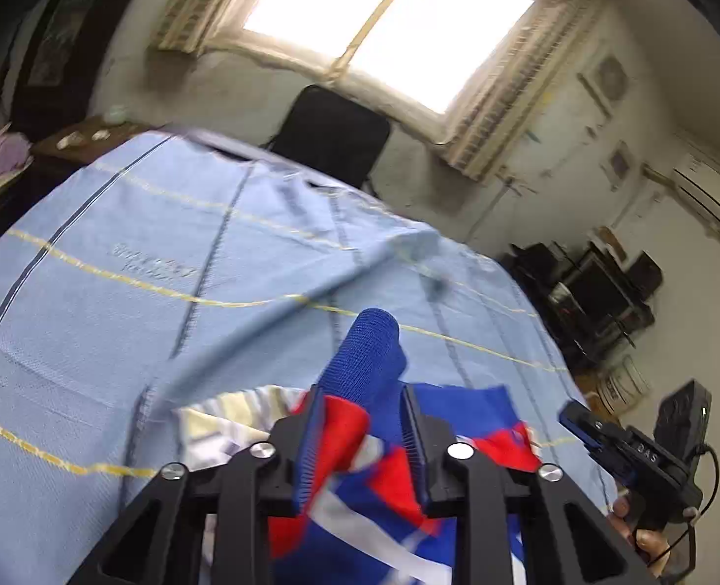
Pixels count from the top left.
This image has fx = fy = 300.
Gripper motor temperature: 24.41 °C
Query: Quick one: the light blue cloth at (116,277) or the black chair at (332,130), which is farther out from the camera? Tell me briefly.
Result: The black chair, I'd say.
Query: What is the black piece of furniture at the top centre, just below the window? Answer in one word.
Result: Chair
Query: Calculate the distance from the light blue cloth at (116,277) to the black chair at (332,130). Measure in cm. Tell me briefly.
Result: About 113.6 centimetres, straight-line.
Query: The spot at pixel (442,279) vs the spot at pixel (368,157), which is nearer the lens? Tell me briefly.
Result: That's the spot at pixel (442,279).
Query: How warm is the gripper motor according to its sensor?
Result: The gripper motor temperature reads 24.41 °C.
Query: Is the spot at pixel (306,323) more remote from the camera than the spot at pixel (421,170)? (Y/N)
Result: N.
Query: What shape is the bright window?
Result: The window is rectangular.
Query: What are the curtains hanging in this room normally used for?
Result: They are normally used to block light and give privacy.
